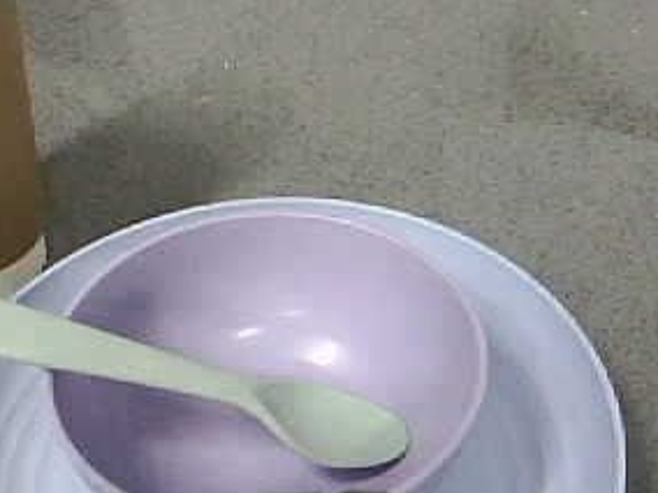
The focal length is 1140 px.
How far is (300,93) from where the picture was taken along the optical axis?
576 mm

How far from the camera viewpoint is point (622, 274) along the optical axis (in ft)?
1.536

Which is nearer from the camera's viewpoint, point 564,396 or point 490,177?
point 564,396

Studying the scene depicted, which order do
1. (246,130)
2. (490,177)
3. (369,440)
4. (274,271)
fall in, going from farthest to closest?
(246,130)
(490,177)
(274,271)
(369,440)

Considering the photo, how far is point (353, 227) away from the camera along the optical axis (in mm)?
404

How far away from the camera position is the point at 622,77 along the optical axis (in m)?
0.577

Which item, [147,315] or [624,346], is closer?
[147,315]

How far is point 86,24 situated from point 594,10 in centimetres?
27.4

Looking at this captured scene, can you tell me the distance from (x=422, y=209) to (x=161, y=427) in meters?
0.167

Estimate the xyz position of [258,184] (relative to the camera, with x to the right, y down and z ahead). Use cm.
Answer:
(-3.2, -2.8, 52.1)

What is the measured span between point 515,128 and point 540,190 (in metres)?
0.049

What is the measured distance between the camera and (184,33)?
62.4cm

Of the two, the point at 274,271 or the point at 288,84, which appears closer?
the point at 274,271

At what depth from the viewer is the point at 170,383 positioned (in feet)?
1.194

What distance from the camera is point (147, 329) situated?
0.399 m

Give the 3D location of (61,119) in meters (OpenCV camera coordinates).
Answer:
(-0.130, -0.061, 0.566)

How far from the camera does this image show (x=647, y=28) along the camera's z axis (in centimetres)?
61.1

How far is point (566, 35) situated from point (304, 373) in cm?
28.3

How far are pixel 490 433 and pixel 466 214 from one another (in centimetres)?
13.3

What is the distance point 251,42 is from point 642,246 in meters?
0.243

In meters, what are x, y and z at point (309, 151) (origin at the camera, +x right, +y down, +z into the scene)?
(-0.009, -0.044, 0.538)

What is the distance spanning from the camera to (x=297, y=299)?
1.368ft

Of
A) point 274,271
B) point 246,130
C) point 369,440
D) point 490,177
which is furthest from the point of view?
point 246,130
